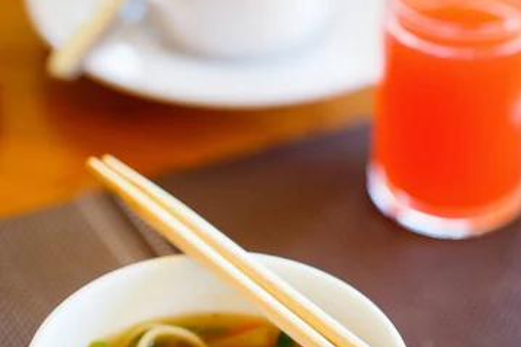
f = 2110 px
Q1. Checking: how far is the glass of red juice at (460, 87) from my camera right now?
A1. I'd estimate 75.7 centimeters.

